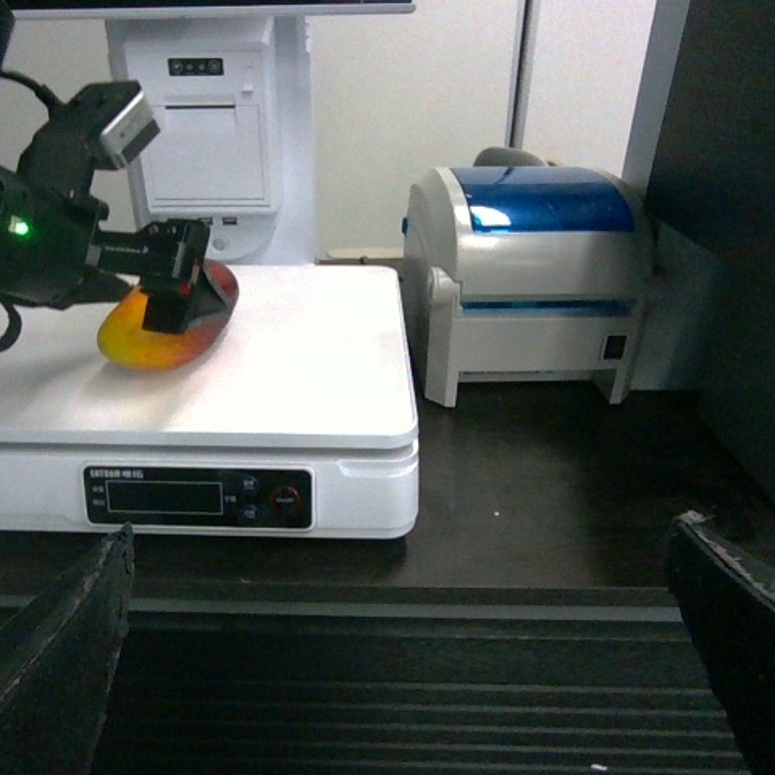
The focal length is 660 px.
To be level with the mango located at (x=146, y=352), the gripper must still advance 28.0 cm.
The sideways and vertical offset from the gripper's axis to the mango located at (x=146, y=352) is 12.5 cm to the left and 10.2 cm down.
